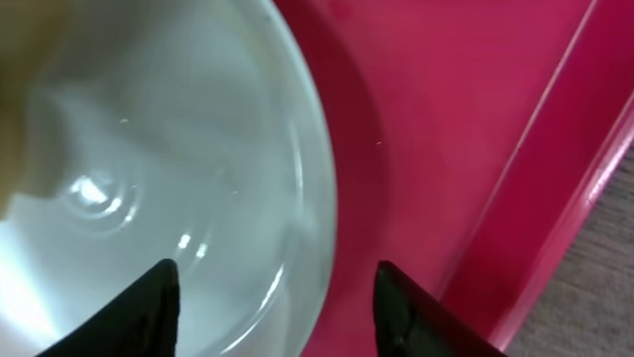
Question: What forward distance along the gripper's axis separates the fingertips from the white plate located at (175, 110)?
Answer: 1.8 inches

Question: What forward distance along the gripper's axis separates the fingertips from the red tray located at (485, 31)?
Answer: 1.3 inches

Question: Move the end effector until it points at the white plate located at (175, 110) — how far in each direction, sideways and vertical?
Answer: left: 1.2 inches, up: 1.0 inches

